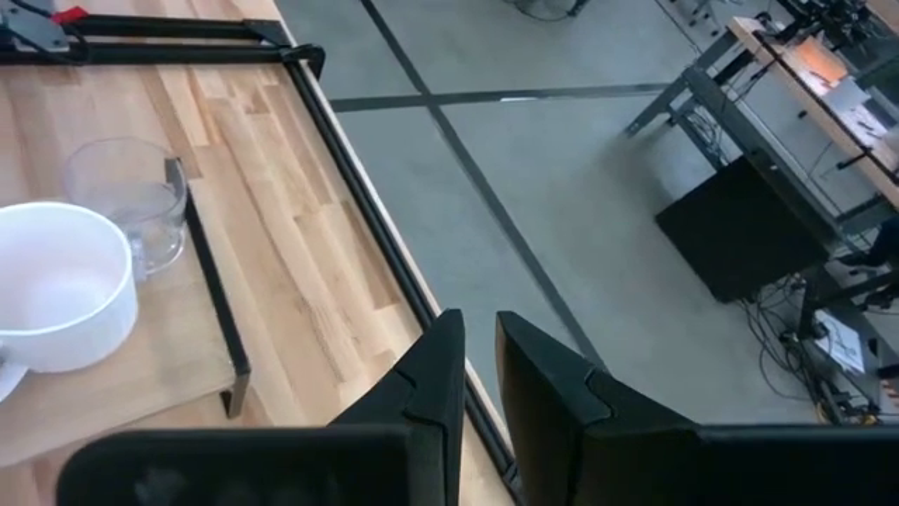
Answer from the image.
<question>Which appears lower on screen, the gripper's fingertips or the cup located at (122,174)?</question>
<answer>the gripper's fingertips</answer>
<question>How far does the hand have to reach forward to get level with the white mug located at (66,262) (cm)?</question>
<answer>17.4 cm</answer>
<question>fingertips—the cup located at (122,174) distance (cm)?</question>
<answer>36.2 cm</answer>
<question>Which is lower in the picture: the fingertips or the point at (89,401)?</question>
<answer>the point at (89,401)</answer>
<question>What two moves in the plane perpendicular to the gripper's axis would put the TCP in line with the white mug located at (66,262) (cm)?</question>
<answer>25.6 cm left, then 5.4 cm down</answer>
